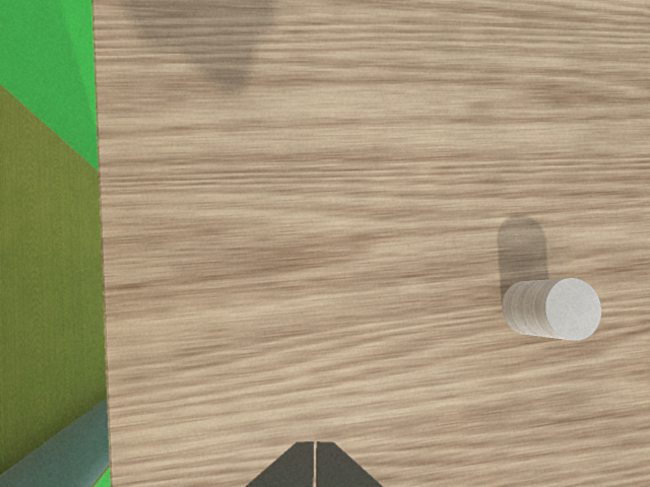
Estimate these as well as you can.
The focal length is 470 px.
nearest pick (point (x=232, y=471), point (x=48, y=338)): point (x=232, y=471)
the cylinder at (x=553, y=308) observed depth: 32.0 centimeters
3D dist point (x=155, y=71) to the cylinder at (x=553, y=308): 32.8 centimeters
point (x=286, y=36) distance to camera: 36.8 centimeters
